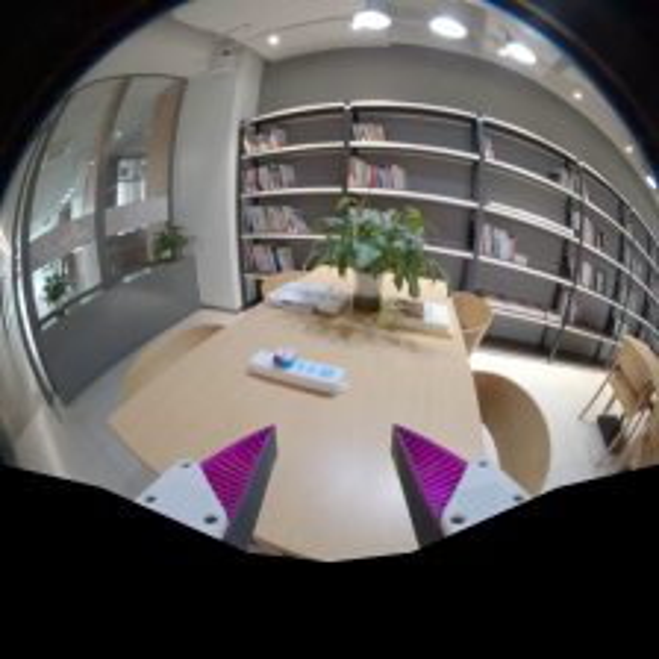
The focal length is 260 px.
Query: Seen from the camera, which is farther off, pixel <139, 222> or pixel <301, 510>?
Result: Pixel <139, 222>
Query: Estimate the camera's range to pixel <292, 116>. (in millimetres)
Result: 1800mm
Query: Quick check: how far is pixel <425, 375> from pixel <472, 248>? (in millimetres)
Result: 1826mm
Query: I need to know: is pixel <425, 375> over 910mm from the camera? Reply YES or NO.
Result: NO
